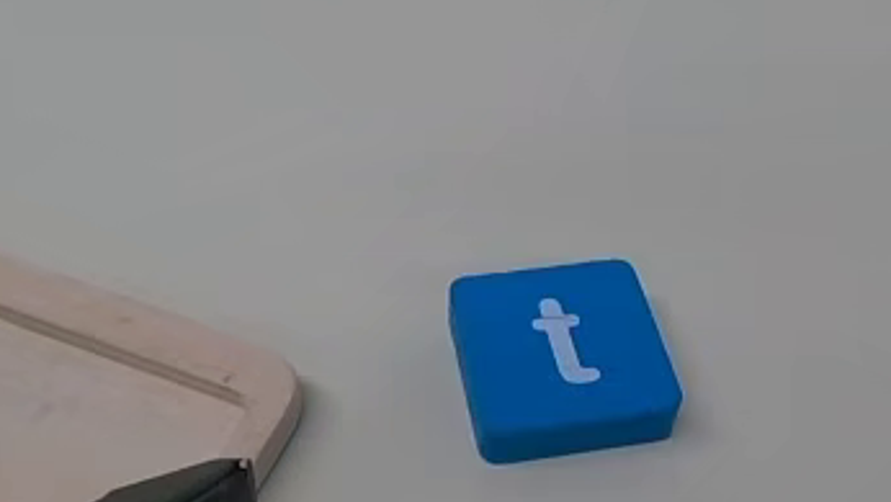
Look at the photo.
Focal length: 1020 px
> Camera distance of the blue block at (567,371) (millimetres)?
Its depth is about 161mm.
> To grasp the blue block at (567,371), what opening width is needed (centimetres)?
About 3.3cm across.
